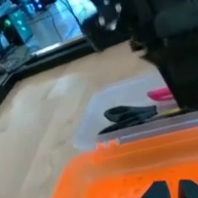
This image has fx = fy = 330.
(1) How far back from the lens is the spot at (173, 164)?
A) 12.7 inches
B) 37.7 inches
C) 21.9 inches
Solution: A)
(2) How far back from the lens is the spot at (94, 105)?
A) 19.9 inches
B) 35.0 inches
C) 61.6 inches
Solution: A)
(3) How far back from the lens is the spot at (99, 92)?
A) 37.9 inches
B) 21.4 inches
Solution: B)
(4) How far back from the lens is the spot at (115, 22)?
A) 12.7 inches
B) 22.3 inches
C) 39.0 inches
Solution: A)
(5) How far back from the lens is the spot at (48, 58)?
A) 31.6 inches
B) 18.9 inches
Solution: A)
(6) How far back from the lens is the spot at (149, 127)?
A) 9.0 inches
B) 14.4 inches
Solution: B)
